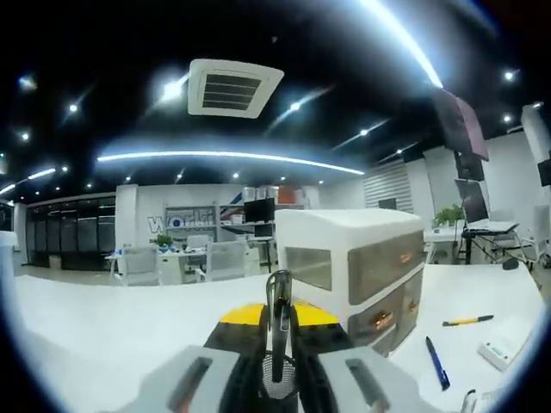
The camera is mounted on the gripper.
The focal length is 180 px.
| the spot at (375, 236) range from camera (m) | 0.17 |
| the spot at (351, 106) / the spot at (140, 205) distance (m) | 5.45 |
| more remote of the spot at (140, 205) and the spot at (261, 140) | spot at (140, 205) |
| camera-to-spot at (182, 190) distance (m) | 4.63 |
| the spot at (351, 106) z distance from camera (m) | 2.34 |
| distance camera to the spot at (126, 224) (m) | 3.51 |
| the spot at (175, 120) range from camera (m) | 2.21 |
